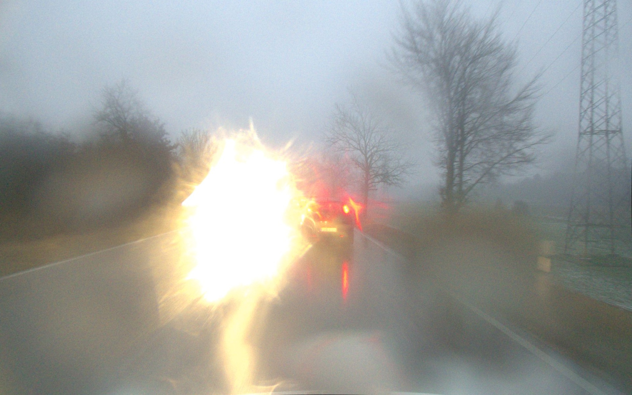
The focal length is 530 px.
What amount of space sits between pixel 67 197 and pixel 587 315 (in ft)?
68.4

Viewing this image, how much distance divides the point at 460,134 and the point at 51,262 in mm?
20187

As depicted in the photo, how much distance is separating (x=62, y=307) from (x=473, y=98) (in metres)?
18.2

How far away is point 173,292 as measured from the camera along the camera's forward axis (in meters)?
8.24

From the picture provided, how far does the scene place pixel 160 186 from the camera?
3685 centimetres

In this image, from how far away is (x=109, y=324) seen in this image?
6187 mm

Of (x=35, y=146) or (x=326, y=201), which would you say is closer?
(x=326, y=201)

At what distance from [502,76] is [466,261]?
12.0 metres

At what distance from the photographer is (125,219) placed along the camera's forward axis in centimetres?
2697

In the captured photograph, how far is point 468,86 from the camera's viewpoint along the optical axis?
22.3m

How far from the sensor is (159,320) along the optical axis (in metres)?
6.62

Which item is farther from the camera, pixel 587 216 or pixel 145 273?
pixel 145 273

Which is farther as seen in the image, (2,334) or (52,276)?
(52,276)

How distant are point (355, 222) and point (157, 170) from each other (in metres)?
24.8

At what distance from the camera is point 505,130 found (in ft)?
75.2

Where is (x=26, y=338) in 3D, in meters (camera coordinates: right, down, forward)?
(-3.14, 1.46, 5.66)

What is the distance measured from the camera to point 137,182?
3069cm

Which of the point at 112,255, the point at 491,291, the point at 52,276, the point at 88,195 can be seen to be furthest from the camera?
the point at 88,195

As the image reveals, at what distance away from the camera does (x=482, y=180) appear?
77.0 feet

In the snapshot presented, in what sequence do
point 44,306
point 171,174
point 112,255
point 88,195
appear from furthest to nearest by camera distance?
point 171,174, point 88,195, point 112,255, point 44,306

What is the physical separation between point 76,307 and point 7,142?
53.5 feet

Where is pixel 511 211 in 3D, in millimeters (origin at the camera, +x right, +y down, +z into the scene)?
(2769, 236, 7724)

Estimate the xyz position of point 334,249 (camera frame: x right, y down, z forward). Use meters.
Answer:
(0.41, 1.57, 15.80)
